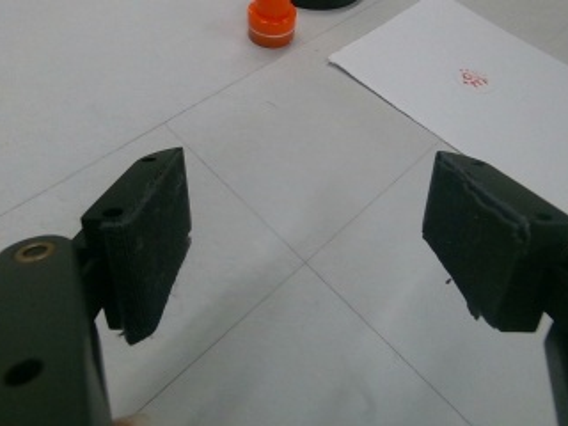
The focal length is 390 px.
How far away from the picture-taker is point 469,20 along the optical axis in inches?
9.27

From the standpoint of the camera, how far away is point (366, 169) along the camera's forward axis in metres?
0.171

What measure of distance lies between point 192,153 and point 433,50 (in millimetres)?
150

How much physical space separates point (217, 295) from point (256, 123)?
3.28 inches

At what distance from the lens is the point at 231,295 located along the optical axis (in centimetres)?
13.7

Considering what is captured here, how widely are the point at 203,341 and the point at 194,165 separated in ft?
0.241

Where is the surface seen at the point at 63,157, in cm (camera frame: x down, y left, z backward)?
(-2.3, 9.3, -16.1)

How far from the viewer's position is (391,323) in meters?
0.137

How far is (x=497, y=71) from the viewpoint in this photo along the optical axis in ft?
0.697

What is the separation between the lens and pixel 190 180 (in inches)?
6.31

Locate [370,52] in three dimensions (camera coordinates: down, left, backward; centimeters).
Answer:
(-8.8, -4.7, -21.1)

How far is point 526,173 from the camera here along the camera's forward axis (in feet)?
0.583

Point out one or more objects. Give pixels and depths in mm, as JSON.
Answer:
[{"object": "orange stamp", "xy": [272, 22], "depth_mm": 199}]

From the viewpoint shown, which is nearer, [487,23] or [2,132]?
[2,132]

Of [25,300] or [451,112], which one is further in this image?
[451,112]

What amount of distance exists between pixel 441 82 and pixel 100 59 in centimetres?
17.6

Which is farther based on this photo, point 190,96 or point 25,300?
point 190,96

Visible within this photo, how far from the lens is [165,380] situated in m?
0.121
